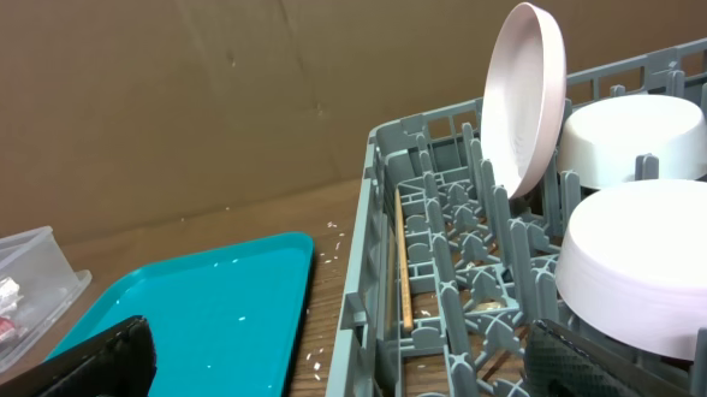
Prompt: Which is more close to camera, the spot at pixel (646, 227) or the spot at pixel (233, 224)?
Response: It looks like the spot at pixel (646, 227) is nearer.

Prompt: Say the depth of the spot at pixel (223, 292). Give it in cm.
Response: The depth is 45.3 centimeters.

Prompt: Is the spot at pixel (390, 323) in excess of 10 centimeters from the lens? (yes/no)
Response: Yes.

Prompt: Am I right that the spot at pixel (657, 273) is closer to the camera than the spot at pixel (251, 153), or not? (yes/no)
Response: Yes.

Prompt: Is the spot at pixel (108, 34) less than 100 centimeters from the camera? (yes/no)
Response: Yes.

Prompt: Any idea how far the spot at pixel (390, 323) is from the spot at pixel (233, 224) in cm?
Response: It comes to 40.0 centimeters.

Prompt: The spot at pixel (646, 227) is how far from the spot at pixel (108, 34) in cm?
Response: My estimate is 69.7 centimeters.

